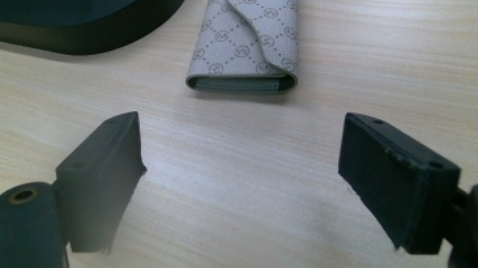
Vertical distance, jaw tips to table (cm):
4.4
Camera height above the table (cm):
14.3
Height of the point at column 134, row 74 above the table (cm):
0.0
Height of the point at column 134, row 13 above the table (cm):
2.1
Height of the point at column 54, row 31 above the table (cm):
2.5
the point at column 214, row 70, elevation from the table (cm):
1.9
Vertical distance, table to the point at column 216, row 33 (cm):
2.1
